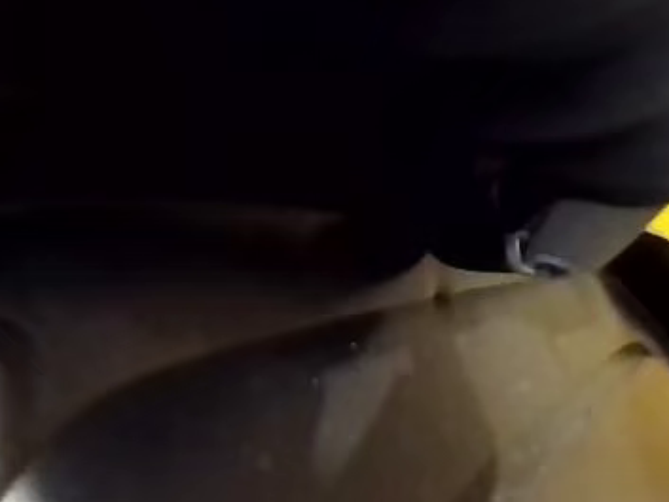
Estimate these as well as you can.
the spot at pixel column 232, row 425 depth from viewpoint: 9.0 centimeters
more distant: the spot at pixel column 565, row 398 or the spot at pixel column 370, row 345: The spot at pixel column 565, row 398
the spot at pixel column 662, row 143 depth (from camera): 9.0 centimeters
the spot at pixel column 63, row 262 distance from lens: 8.4 centimeters
